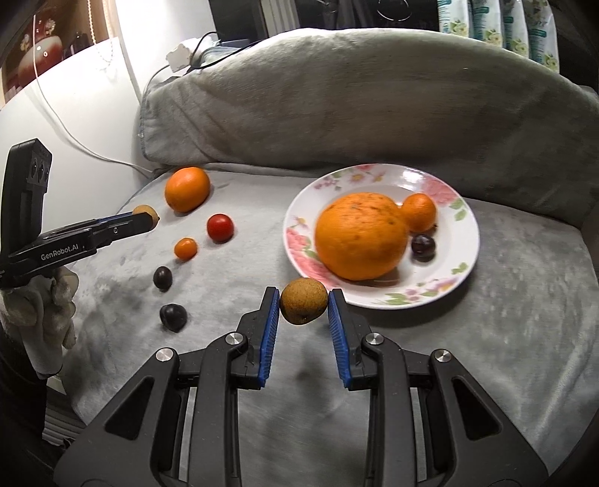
Question: In a smallest-to-largest lineup, would putting the mandarin at pixel (360, 234) after the red tomato at pixel (219, 227) be a mistake?
A: no
B: yes
Answer: A

Question: Moving the red tomato at pixel (219, 227) only sideways to close the gap with the mandarin at pixel (360, 234), does it go right or left?
A: left
B: right
Answer: B

Question: If the ratio of the length of the red tomato at pixel (219, 227) to the length of the mandarin at pixel (360, 234) were reported as greater than 1, would that be an error?
A: no
B: yes
Answer: B

Question: A box must be placed so both the mandarin at pixel (360, 234) and the dark cherry at pixel (173, 315) are to its left in the image. Which one should it sit just beside, the mandarin at pixel (360, 234) or the dark cherry at pixel (173, 315)?
A: the mandarin
B: the dark cherry
Answer: A

Question: Which half of the photo could be discarded by mistake without losing the dark cherry at pixel (173, 315), left or right?
A: right
B: left
Answer: A

Question: To back away from the floral white plate at pixel (416, 283), should the gripper move toward the right or left side of the image?
A: left
B: right
Answer: A

